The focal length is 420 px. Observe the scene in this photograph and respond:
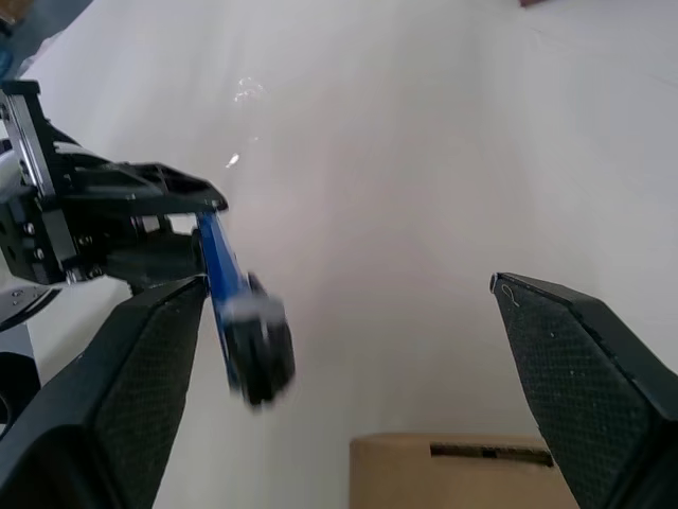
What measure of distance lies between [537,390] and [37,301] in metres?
0.313

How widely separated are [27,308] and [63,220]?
158mm

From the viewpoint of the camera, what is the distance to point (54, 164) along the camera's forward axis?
0.515 ft

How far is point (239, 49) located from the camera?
1.146 feet

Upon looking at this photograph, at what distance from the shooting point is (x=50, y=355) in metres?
0.310

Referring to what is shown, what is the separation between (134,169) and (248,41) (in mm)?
246

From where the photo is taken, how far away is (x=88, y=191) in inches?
6.21

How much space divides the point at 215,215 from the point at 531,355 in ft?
0.339

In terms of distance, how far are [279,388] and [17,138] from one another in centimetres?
13.9

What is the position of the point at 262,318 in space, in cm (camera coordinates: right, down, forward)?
(-1.6, 1.4, 9.1)

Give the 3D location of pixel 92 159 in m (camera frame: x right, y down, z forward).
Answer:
(-0.099, -0.039, 0.171)

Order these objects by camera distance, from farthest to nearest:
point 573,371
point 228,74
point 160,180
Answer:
point 228,74 → point 160,180 → point 573,371

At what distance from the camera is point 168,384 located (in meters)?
0.077

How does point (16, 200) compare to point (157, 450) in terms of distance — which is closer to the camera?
point (157, 450)

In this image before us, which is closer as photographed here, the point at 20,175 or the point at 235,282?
the point at 235,282

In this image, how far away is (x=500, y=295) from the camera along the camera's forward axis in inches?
3.95

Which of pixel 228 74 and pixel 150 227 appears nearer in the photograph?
pixel 150 227

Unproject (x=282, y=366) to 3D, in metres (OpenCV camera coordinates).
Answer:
(-0.011, 0.025, 0.094)

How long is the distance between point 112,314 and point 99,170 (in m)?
0.109

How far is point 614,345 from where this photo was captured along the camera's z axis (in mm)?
65

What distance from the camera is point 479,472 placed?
12.0 centimetres

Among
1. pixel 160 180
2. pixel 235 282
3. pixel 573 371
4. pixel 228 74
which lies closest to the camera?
pixel 573 371

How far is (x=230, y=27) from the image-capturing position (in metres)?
0.368
